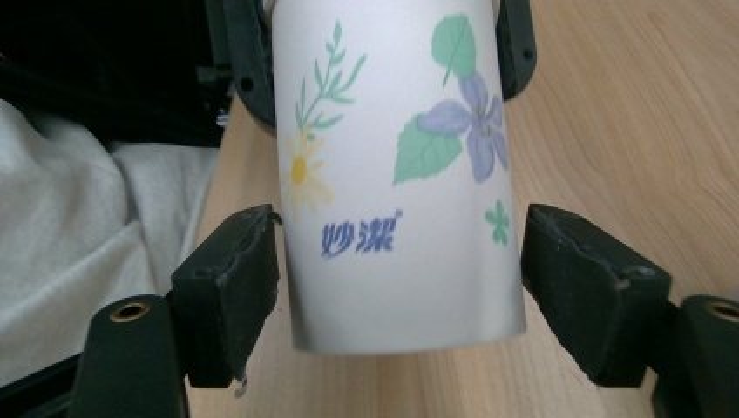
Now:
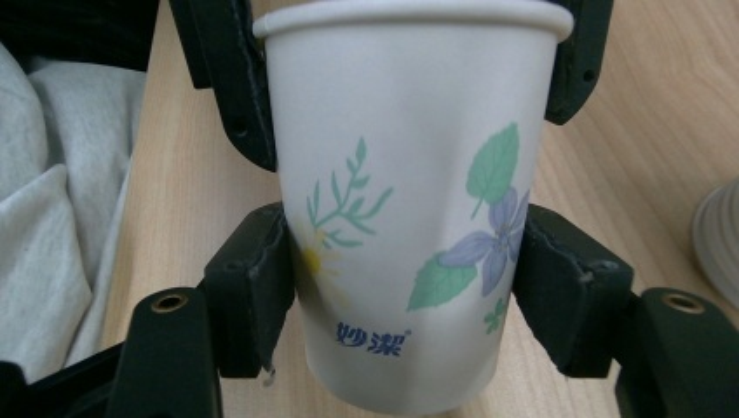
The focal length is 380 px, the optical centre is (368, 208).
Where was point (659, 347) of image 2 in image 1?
on the gripper
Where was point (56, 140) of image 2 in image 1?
[133, 202]
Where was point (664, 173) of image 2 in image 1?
hidden
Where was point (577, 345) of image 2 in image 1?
on the gripper
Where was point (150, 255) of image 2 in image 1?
hidden
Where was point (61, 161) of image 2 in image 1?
[137, 218]
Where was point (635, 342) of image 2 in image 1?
on the gripper
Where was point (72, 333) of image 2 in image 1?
hidden
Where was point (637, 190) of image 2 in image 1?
hidden
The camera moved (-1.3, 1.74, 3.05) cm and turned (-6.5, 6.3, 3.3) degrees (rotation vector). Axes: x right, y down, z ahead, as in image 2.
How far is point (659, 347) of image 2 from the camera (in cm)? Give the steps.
In image 1: it moves with the camera, so can't triangulate
Depth ≈ 5.4 cm
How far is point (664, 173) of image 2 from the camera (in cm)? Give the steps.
In image 1: hidden, so can't triangulate
Depth ≈ 17.5 cm
